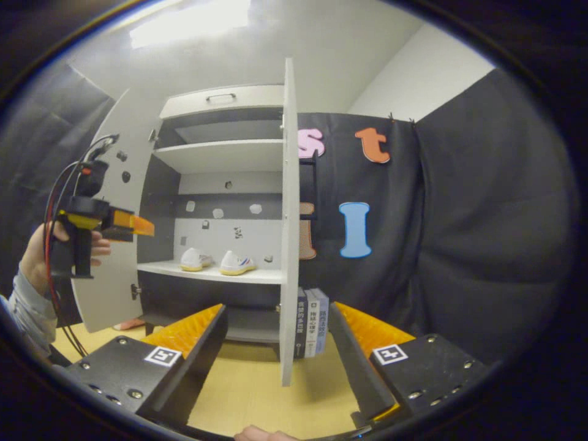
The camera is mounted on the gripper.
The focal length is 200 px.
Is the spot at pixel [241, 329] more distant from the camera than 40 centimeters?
yep
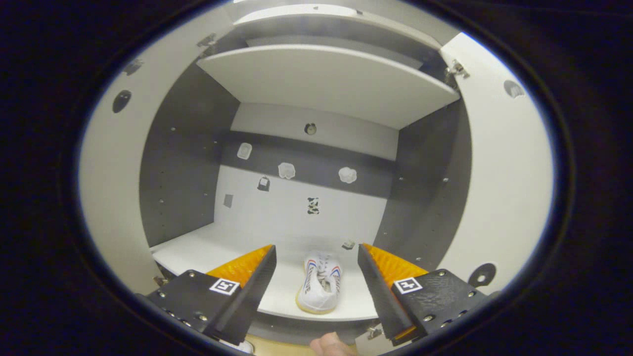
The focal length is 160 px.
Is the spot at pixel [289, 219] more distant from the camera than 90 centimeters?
nope
